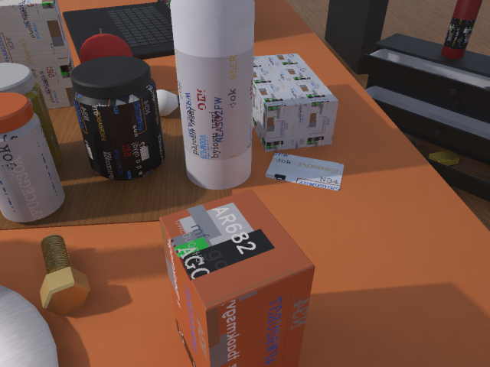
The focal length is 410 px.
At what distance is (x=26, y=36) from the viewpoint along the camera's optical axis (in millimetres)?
532

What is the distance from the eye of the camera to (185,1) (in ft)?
1.118

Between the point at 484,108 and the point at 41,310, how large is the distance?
1.637m

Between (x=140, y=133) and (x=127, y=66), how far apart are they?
72 mm

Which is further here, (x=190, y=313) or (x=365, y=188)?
(x=365, y=188)

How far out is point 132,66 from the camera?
0.429 m

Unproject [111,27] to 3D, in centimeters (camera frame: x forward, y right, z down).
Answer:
(87.0, -28.5, -33.4)

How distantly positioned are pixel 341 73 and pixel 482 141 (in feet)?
3.703

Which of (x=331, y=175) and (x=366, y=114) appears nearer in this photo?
(x=331, y=175)

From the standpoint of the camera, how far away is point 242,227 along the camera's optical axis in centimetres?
23.7

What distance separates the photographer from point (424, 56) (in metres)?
1.707

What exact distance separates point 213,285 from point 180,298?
0.204ft

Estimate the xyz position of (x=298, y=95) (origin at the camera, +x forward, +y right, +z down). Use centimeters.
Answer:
(50.1, 6.6, -10.9)

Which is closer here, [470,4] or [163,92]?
[163,92]

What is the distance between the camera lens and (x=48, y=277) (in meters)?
0.317

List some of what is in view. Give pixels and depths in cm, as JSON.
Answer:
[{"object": "box", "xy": [236, 284], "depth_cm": 20.5}, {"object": "card", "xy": [305, 171], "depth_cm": 48.2}]

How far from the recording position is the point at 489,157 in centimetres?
157.0

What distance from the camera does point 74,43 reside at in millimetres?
789
